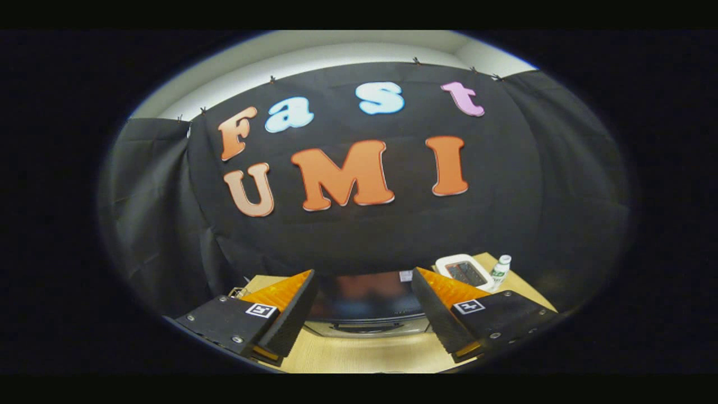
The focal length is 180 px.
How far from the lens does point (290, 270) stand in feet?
3.05

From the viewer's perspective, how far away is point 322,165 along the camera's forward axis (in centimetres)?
73.4

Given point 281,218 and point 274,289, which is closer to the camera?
point 274,289

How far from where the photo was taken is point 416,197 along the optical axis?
75.2cm

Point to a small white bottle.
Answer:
(501, 269)

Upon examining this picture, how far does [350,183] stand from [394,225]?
280 mm

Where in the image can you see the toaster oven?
(368, 306)

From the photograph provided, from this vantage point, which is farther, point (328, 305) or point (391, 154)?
point (391, 154)

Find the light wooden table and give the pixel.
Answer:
(364,357)

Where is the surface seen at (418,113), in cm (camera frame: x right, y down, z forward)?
(22.8, -45.6, 64.1)

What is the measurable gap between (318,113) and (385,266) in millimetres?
871

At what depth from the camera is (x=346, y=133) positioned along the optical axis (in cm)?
68.5

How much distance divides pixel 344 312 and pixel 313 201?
0.55m

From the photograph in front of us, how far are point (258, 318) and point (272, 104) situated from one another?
941mm

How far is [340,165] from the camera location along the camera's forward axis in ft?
2.39

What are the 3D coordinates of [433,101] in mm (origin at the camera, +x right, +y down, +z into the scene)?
(304, -533, 616)

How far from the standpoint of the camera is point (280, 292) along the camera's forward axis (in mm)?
103

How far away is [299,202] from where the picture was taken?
2.608ft

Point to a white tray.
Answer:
(464, 271)

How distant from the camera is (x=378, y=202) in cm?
76.7

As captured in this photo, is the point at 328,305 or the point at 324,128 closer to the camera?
the point at 328,305
